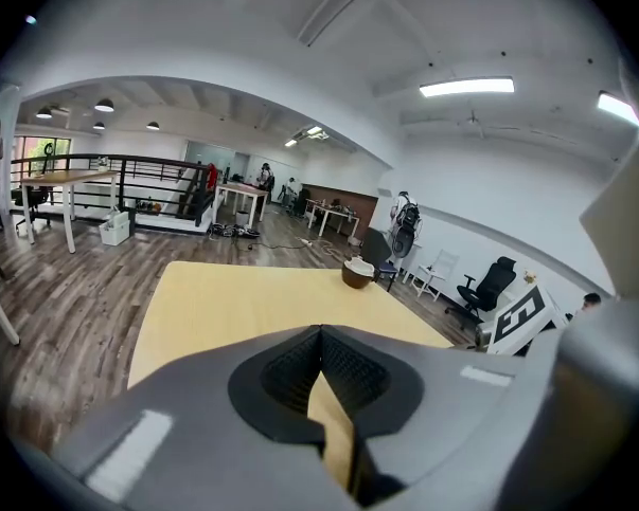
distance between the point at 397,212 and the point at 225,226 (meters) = 2.86
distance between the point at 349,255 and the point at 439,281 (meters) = 1.94
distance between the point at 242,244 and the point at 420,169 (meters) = 3.87
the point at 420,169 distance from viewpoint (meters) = 2.92
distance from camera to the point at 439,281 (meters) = 2.69
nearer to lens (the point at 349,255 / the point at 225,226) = point at 225,226
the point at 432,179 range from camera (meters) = 2.71
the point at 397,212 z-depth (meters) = 2.34
